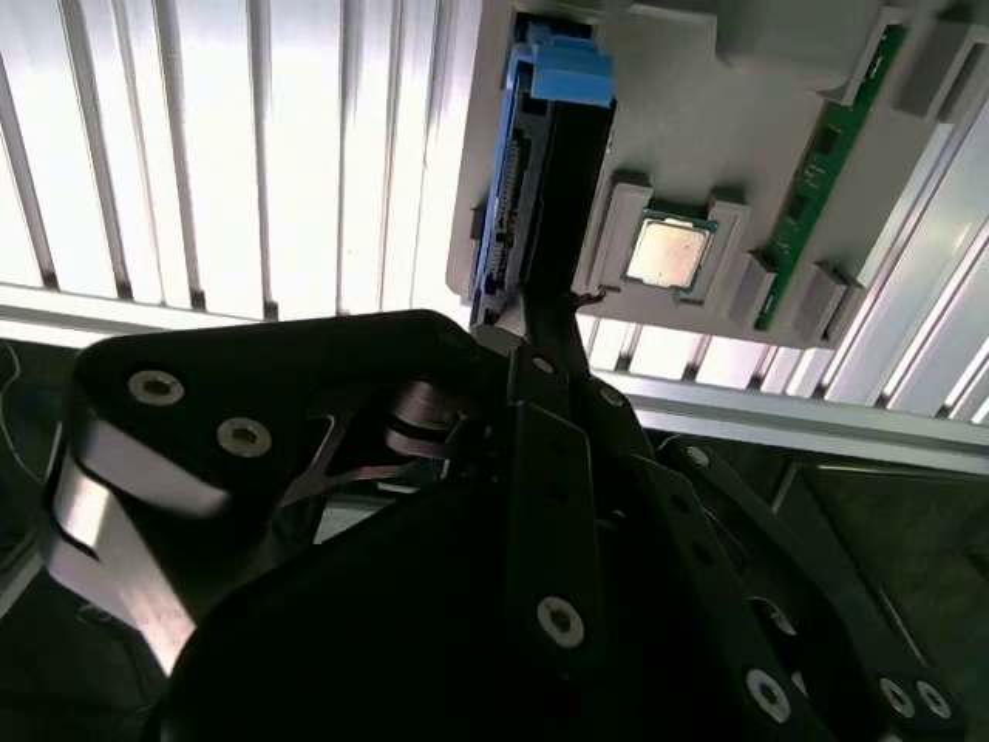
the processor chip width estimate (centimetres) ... 3.3
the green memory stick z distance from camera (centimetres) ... 25.1
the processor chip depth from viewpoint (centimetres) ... 28.9
